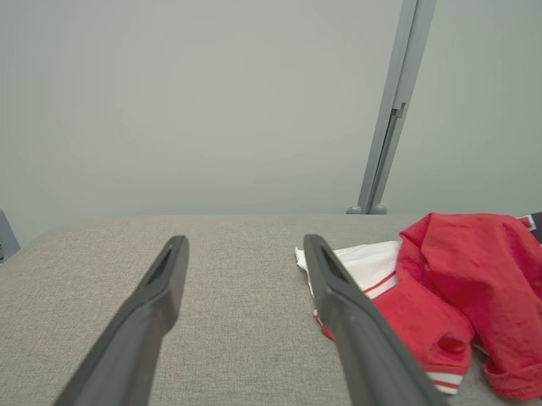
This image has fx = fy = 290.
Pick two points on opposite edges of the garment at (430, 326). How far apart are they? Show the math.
Physical size ≈ 15.3 cm
Endpoints: (368, 245), (466, 372)
Apparent size = √((466 - 368)² + (372 - 245)²) = 160 px
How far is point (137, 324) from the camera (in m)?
0.070
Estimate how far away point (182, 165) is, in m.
0.706
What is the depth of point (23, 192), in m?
0.719
